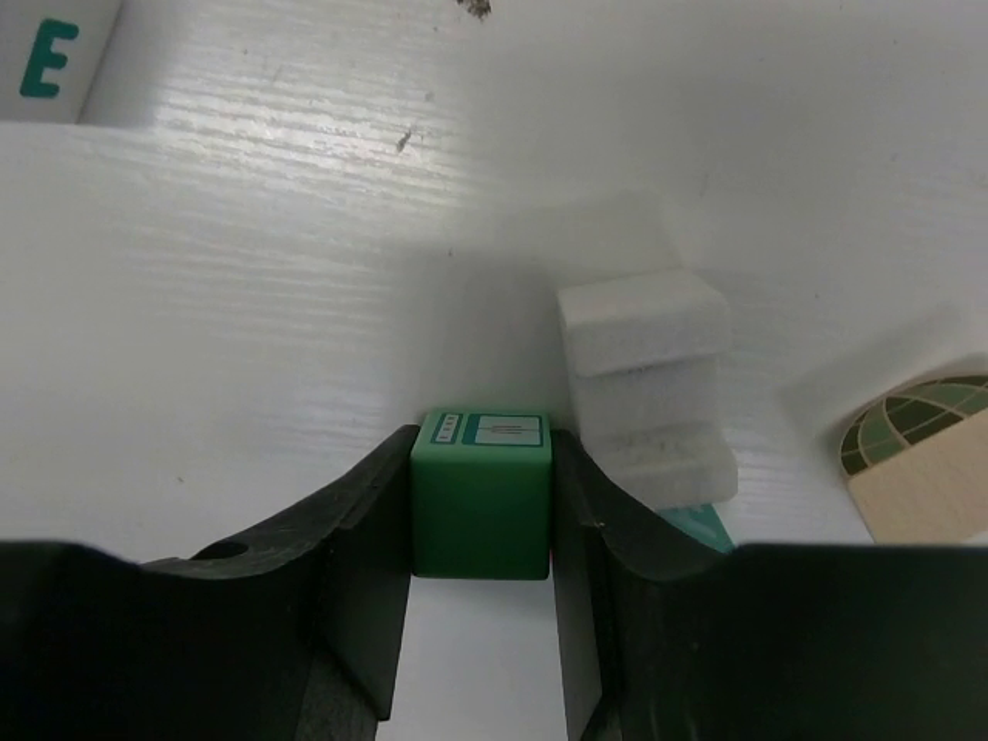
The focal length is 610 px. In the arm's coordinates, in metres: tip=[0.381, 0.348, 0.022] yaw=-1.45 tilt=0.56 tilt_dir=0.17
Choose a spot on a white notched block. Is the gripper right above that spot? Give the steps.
White notched block: pixel (656, 317)
Where the gripper would land: (484, 443)
Error right in the picture ~ 0.035 m
Error up in the picture ~ 0.037 m
Picture right, in the arm's axes = (cos(yaw), sin(yaw)) = (cos(-1.45), sin(-1.45)) = (0.121, -0.993)
Picture up, in the arm's axes = (-sin(yaw), cos(yaw)) = (0.993, 0.121)
Move = error right * picture right + error up * picture up = 0.035 * (0.121, -0.993) + 0.037 * (0.993, 0.121) = (0.041, -0.030) m
Goal = tip + move = (0.381, 0.348) + (0.041, -0.030) = (0.422, 0.318) m
Length of the move = sqrt(0.041**2 + (-0.030)**2) = 0.051 m
Lined up (within 0.02 m)? 0.051 >= 0.02, so no
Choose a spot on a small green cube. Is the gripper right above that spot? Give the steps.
Small green cube: pixel (482, 463)
Where the gripper would land: (484, 443)
Error right in the picture ~ 0.001 m
Error up in the picture ~ 0.006 m, ignoring height (the point only appears below the landing spot because of the viewpoint)
Picture right, in the arm's axes = (cos(yaw), sin(yaw)) = (cos(-1.45), sin(-1.45)) = (0.121, -0.993)
Picture up, in the arm's axes = (-sin(yaw), cos(yaw)) = (0.993, 0.121)
Move = error right * picture right + error up * picture up = 0.001 * (0.121, -0.993) + 0.006 * (0.993, 0.121) = (0.006, 0.000) m
Goal = tip + move = (0.381, 0.348) + (0.006, 0.000) = (0.387, 0.348) m
Length of the move = sqrt(0.006**2 + 0.000**2) = 0.006 m
Lined up (within 0.02 m)? 0.006 < 0.02, so yes
